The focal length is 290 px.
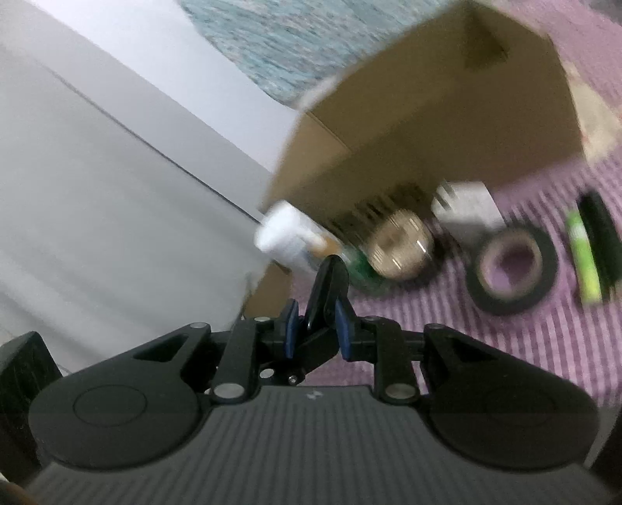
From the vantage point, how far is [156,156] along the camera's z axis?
112.0 cm

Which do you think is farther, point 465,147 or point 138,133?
point 138,133

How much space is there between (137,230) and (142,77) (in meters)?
0.610

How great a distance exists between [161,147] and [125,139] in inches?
7.54

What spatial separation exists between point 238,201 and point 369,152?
1134mm

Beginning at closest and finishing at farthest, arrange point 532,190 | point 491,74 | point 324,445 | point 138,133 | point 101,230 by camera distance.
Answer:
point 324,445, point 491,74, point 532,190, point 101,230, point 138,133

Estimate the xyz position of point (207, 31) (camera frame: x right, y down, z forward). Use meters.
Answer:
(-0.559, -1.098, 1.169)

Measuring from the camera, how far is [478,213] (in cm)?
18.9

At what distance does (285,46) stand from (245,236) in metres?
1.007

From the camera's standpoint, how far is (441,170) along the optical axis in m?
0.230

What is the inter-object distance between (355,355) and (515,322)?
15.6 centimetres

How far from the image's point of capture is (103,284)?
0.806 metres

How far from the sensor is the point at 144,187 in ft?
3.441

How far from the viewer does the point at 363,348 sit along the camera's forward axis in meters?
0.092

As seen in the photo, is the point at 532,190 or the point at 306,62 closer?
the point at 532,190

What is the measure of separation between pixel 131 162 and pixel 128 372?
1268mm

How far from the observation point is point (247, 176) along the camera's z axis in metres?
1.171

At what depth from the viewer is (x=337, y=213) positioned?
0.979 ft

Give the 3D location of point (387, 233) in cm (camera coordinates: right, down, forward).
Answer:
(7.1, -0.2, 26.2)

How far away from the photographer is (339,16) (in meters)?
1.085

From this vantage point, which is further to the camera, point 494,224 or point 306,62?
point 306,62

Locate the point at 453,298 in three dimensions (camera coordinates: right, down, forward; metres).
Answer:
(0.123, 0.055, 0.220)

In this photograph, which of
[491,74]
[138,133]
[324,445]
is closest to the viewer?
[324,445]
